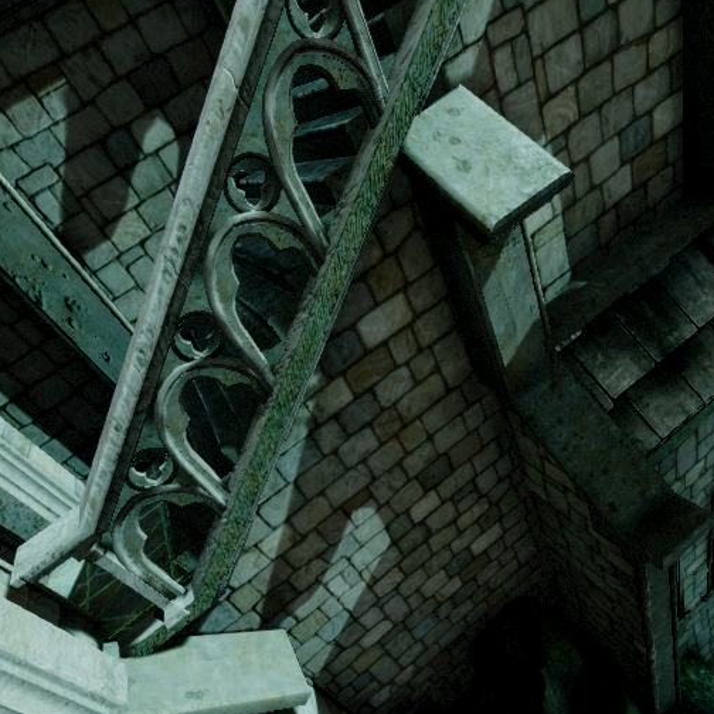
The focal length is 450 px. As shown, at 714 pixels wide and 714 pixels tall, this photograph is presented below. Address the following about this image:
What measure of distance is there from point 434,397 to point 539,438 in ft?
3.55

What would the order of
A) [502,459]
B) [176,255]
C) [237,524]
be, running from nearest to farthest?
1. [176,255]
2. [237,524]
3. [502,459]

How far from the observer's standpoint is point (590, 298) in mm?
4694

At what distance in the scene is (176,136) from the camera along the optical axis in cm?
506

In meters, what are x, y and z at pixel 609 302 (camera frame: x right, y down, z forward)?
(2.52, -0.52, 4.72)

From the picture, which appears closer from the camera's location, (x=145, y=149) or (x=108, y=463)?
(x=108, y=463)

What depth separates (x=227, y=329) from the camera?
3301 mm

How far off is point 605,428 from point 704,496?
2991mm

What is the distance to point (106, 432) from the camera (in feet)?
10.2

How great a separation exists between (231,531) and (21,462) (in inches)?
106

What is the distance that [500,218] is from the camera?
3162 millimetres

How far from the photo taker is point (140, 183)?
5030 mm

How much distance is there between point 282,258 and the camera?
13.0 ft

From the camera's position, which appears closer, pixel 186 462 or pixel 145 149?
pixel 186 462

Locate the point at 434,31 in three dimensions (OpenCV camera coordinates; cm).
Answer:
(51, -216, 326)

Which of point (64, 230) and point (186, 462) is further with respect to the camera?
point (64, 230)

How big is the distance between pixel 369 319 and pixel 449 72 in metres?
1.93

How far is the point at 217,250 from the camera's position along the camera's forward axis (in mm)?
3129

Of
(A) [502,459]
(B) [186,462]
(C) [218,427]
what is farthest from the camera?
(A) [502,459]

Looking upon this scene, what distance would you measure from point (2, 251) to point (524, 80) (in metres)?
5.04

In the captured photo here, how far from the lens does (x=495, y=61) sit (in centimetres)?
379

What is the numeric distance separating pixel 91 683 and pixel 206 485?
65.3 inches

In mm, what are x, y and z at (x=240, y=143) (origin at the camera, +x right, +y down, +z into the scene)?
(-759, -1357, 3008)
